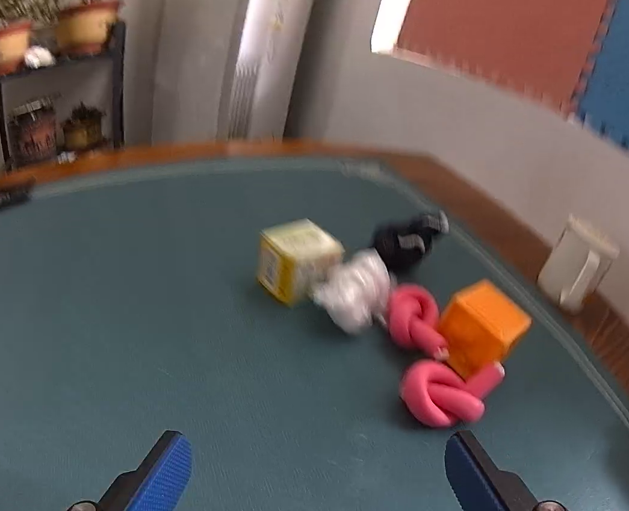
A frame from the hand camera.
Input: Please determine how far apart the spot at pixel (512,510) and the spot at pixel (337,139) are. Use millimeters.
Output: The actual distance between the spot at pixel (512,510) and the spot at pixel (337,139) is close to 1242mm.
Input: In terms of distance from the camera, does the spot at pixel (337,139) exceed the spot at pixel (603,470)?
Output: Yes
Input: Does the camera see the spot at pixel (244,113) from a shorter distance than the spot at pixel (512,510)?
Output: No
Input: Please estimate how far the spot at pixel (150,202) lies from the spot at pixel (244,113). Use millimeters.
Output: The real-world distance between the spot at pixel (150,202) and the spot at pixel (244,113) is approximately 879mm.
Input: Distance of the spot at pixel (150,202) from the lens? Use millimeters.
Output: From the viewpoint of this photo, the spot at pixel (150,202) is 412mm away.
Input: farther from camera: the spot at pixel (106,395) or the spot at pixel (372,361)?
Output: Of the spot at pixel (106,395) and the spot at pixel (372,361), the more distant from the viewpoint is the spot at pixel (372,361).
Input: Tell me the distance between the spot at pixel (106,395) and the spot at pixel (603,470). Use millimeters.
Output: Taking depth into account, the spot at pixel (106,395) and the spot at pixel (603,470) are 387mm apart.
